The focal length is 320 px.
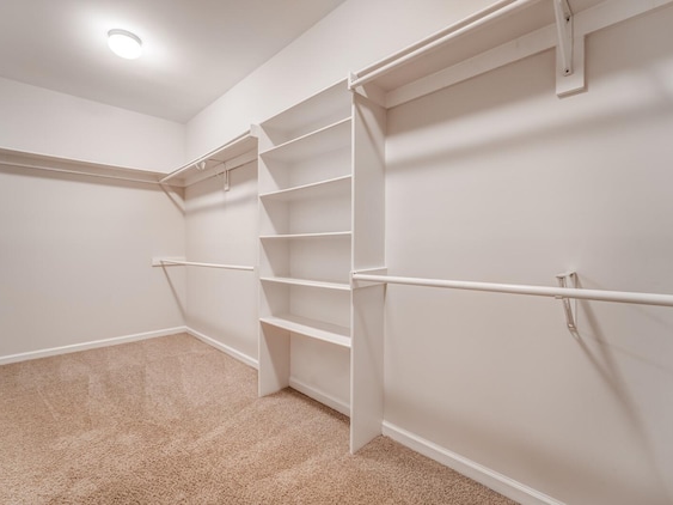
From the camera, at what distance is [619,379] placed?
1.19 meters

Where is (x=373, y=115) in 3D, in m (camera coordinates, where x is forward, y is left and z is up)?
(1.78, -0.20, 0.76)

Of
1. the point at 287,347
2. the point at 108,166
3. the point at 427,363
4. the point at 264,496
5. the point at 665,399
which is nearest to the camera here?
the point at 665,399

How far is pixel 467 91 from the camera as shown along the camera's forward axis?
1564mm

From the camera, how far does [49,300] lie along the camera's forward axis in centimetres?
308

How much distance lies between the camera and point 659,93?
113cm

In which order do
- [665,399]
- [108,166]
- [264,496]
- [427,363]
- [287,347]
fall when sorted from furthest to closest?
1. [108,166]
2. [287,347]
3. [427,363]
4. [264,496]
5. [665,399]

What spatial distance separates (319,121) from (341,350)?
62.2 inches

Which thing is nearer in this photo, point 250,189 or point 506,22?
point 506,22

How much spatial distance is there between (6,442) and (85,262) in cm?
202

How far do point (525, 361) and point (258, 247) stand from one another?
1746 millimetres

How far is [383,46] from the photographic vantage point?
6.05ft

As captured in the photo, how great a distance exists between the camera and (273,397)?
2.34 m

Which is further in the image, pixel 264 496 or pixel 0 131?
pixel 0 131

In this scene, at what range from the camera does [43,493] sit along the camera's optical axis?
1370 mm

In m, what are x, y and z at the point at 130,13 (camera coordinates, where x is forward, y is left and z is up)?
(2.08, 1.38, 1.60)

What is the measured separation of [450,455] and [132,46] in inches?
133

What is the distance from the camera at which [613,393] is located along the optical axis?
1.20m

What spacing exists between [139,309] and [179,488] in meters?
2.78

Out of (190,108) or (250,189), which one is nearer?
(250,189)

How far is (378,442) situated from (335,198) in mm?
1505

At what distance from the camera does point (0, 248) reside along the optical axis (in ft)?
9.28

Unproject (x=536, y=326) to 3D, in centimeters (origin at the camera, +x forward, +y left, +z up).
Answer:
(138, -82, -31)
